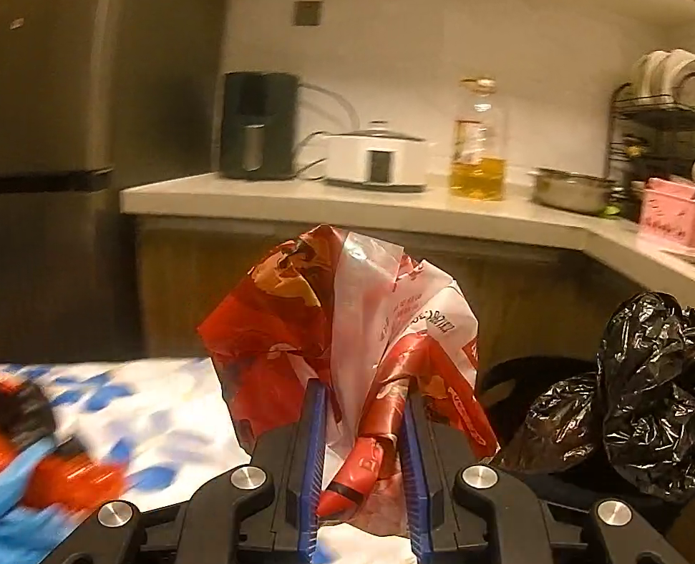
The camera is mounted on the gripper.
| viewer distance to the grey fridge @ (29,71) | 661 millimeters. |
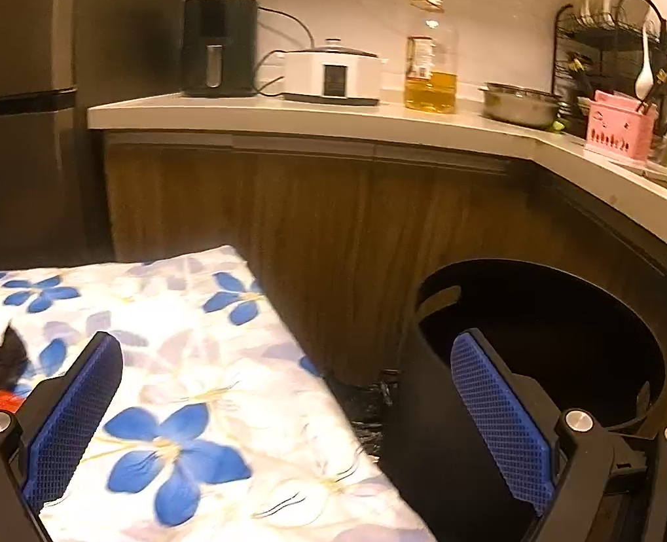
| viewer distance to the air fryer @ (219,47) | 930 millimeters. |
